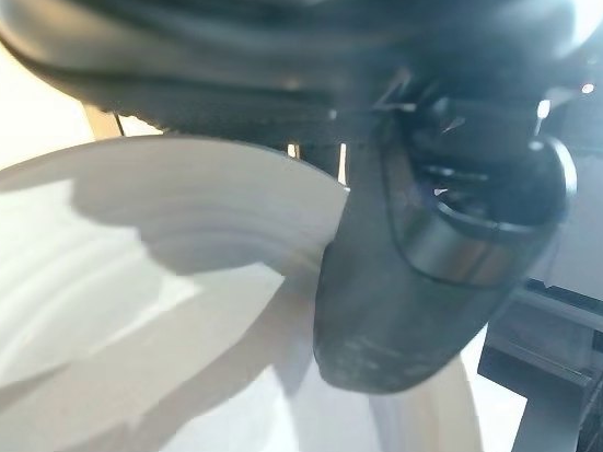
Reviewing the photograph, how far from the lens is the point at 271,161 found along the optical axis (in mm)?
93

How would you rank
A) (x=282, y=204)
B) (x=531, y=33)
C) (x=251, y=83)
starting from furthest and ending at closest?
1. (x=282, y=204)
2. (x=251, y=83)
3. (x=531, y=33)

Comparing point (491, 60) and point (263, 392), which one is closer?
point (491, 60)

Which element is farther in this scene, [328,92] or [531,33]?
[328,92]

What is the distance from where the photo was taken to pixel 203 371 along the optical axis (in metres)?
0.103

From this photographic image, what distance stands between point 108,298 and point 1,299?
2.3 cm

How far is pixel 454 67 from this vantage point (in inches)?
2.45

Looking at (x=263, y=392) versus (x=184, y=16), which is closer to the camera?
(x=184, y=16)

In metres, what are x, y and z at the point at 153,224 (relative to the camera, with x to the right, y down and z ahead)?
(-0.042, 0.000, 0.096)

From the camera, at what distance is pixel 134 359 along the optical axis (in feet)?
0.324

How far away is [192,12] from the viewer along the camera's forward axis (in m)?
0.064

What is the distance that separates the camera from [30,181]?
3.02 inches

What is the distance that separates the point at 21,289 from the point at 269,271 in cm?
6.5

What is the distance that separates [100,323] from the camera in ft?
0.318

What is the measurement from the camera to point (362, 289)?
67 mm

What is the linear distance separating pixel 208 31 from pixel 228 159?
0.031 metres

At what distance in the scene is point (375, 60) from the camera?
6.9cm

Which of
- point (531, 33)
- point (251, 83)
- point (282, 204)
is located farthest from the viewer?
point (282, 204)

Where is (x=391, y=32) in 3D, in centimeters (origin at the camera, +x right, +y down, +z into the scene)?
(1.8, -3.9, 6.7)

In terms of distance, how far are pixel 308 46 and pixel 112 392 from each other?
0.110 metres

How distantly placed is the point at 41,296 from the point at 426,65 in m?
0.108

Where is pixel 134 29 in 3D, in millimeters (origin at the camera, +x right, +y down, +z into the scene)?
(-32, -37, 65)

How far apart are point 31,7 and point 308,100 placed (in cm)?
6.8
